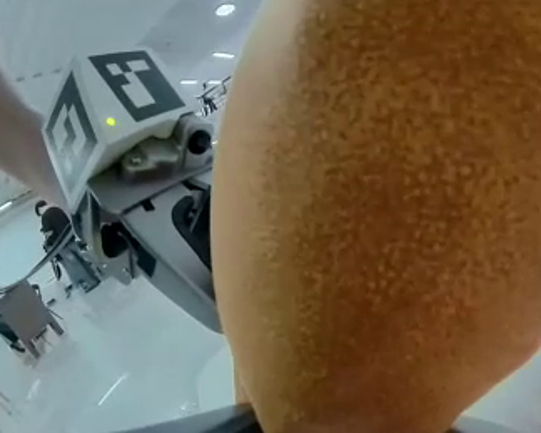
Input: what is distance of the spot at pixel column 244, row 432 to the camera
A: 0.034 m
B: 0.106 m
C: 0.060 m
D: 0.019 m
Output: C: 0.060 m
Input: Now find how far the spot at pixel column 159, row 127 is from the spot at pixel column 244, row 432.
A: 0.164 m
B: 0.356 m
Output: A: 0.164 m
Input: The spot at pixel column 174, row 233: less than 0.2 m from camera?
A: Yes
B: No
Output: A: Yes
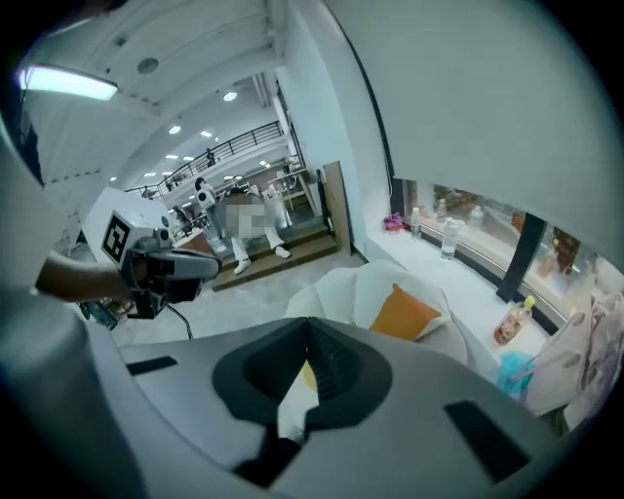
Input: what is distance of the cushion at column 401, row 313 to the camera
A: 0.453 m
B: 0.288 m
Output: A: 0.453 m
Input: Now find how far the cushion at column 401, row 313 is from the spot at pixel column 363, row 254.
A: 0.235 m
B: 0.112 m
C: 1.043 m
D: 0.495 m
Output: C: 1.043 m
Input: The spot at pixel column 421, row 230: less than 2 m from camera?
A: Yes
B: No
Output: A: Yes
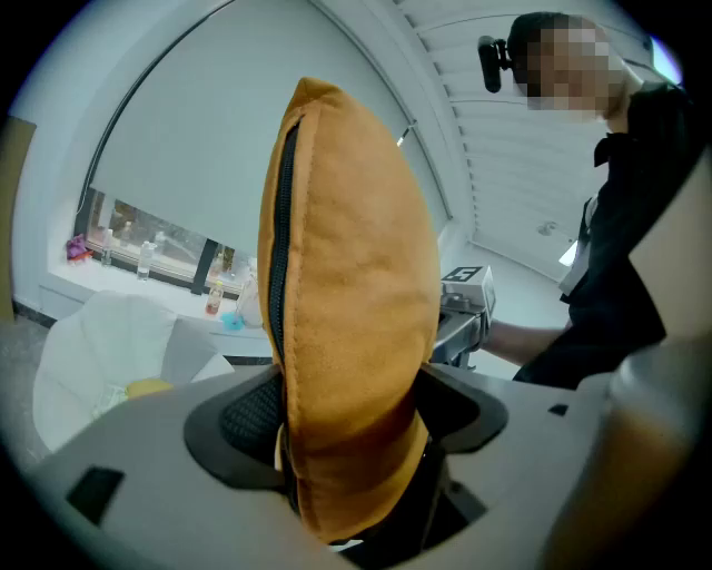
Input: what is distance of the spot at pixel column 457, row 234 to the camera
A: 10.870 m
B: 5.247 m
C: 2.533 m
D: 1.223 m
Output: C: 2.533 m
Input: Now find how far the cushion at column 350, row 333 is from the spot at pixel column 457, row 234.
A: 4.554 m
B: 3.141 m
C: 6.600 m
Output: B: 3.141 m
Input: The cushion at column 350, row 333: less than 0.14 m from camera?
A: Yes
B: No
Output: A: Yes
